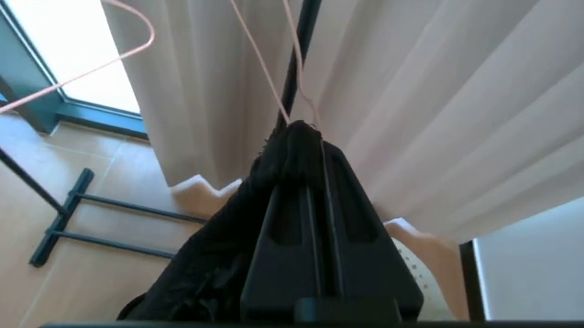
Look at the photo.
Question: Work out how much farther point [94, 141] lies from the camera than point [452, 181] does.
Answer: About 0.321 meters.

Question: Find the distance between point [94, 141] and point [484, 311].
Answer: About 1.821 meters.

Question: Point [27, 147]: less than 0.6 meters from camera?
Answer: Nope.

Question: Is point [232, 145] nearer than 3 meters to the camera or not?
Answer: Yep.

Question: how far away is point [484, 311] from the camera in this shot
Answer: About 1.210 meters.

